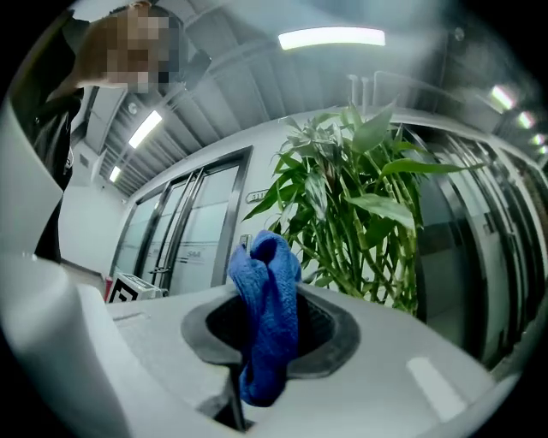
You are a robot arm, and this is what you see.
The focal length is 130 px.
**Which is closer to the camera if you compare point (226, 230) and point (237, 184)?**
Point (226, 230) is the nearer one.

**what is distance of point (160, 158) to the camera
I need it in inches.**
Somewhere near 90 inches.

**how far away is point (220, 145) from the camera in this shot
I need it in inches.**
Depth: 74 inches.

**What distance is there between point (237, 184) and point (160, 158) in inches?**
110 inches or so.

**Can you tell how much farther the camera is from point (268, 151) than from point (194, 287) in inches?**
Approximately 15 inches.

